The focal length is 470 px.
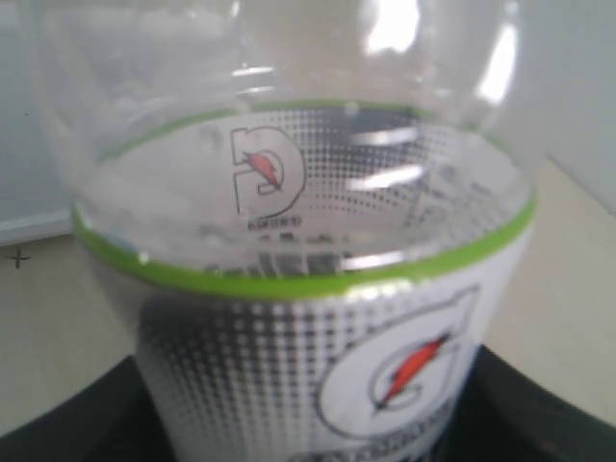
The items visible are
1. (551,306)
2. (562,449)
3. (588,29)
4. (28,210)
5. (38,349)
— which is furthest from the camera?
(588,29)

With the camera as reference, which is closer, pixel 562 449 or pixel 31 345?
pixel 562 449

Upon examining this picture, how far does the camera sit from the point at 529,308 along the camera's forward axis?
0.933 feet

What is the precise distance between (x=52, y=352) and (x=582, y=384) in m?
0.258

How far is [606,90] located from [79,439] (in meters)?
0.404

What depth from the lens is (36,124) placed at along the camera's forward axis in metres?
0.269

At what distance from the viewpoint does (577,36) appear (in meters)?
0.360

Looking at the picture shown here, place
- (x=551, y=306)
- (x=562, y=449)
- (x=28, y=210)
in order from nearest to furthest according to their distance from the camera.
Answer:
1. (x=562, y=449)
2. (x=28, y=210)
3. (x=551, y=306)

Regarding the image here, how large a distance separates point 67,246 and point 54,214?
0.84 inches

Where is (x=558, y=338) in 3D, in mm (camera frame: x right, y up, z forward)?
(144, -72, 274)

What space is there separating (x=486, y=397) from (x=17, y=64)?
0.327 metres

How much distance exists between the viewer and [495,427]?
2.77 inches

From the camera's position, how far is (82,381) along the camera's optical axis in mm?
181

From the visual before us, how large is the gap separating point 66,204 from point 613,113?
1.224ft

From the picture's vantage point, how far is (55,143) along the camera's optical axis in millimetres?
269

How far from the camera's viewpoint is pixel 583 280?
12.54 inches

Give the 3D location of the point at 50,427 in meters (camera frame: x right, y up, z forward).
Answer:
(-0.035, -0.029, 0.065)

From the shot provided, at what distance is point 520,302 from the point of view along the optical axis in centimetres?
28.5

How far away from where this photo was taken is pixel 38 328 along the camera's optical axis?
0.626 feet

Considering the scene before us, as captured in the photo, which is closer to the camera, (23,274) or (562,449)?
(562,449)

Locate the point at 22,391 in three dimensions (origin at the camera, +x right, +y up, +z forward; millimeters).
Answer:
(-103, -65, 173)

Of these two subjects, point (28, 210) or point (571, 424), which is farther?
point (28, 210)

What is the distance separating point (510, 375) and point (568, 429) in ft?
0.048
